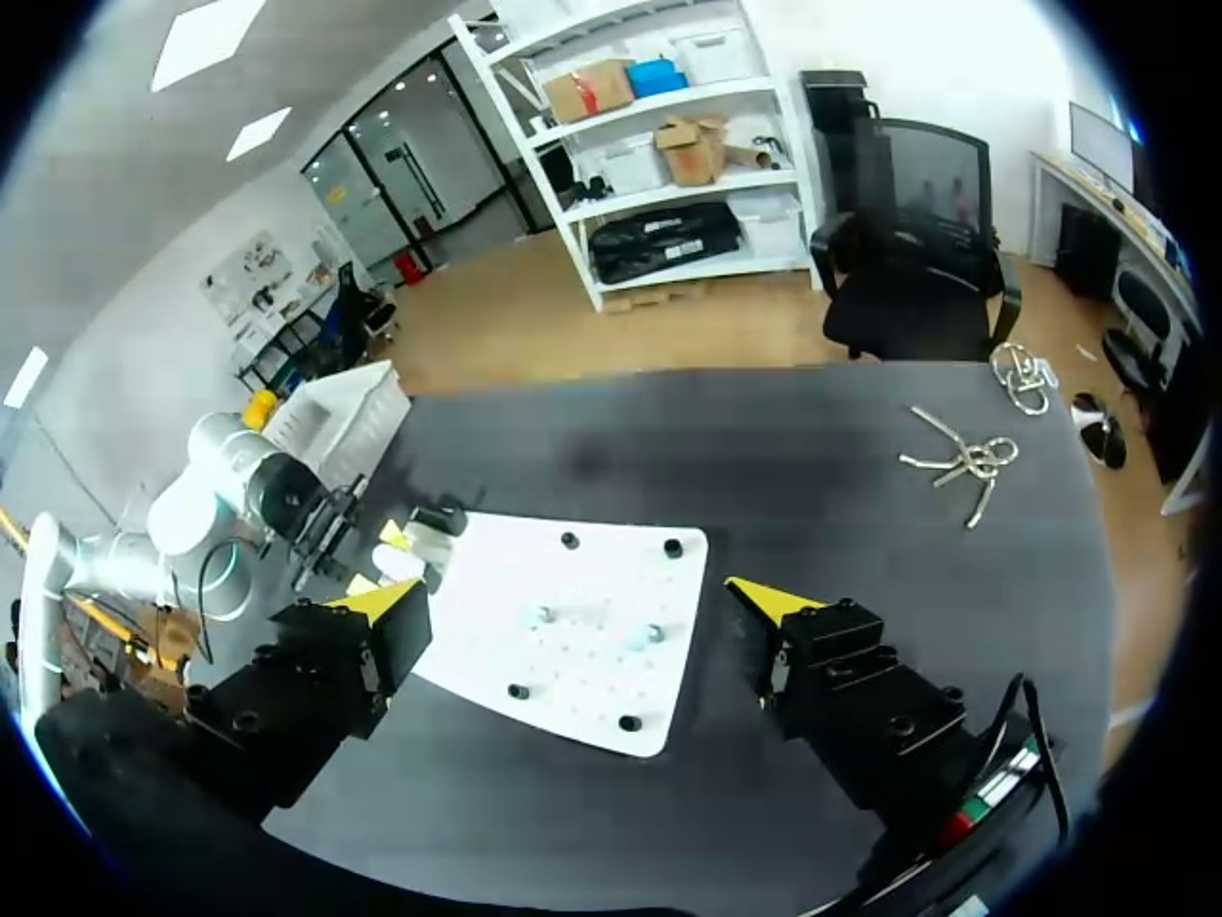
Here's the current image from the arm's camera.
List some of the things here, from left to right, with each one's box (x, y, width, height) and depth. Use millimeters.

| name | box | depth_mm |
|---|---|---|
| white plastic basket | [263, 361, 148, 128] | 648 |
| black mesh office chair | [292, 262, 105, 118] | 2585 |
| white perforated board | [414, 514, 294, 243] | 253 |
| white metal shelf | [563, 168, 235, 56] | 1298 |
| white metal shelf | [598, 248, 212, 46] | 1633 |
| white storage bin | [601, 134, 67, 61] | 1386 |
| cardboard box | [655, 117, 71, 70] | 1204 |
| white storage bin | [727, 189, 77, 69] | 1436 |

